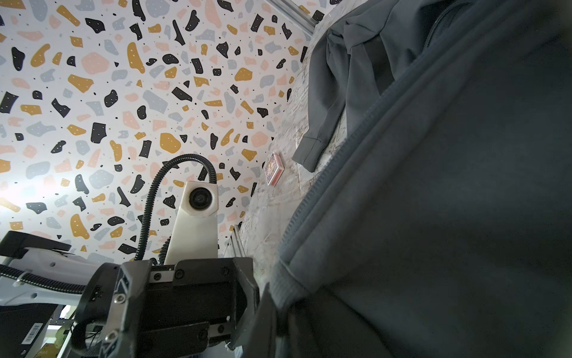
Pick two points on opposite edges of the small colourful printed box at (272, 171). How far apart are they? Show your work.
Actual span ≈ 6.9 cm
Endpoints: (267, 181), (280, 157)
Apparent span = √((280 - 267)² + (181 - 157)²) = 27 px
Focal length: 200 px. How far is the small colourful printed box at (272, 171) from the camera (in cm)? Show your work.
Distance = focal length · actual span / apparent span = 200 · 6.9 / 27 = 51.1 cm
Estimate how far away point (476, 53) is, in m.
0.07
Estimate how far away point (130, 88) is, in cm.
59.1
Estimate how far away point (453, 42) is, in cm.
6.7
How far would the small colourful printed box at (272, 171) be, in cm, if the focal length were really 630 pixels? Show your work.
Distance = focal length · actual span / apparent span = 630 · 6.9 / 27 = 161.0 cm
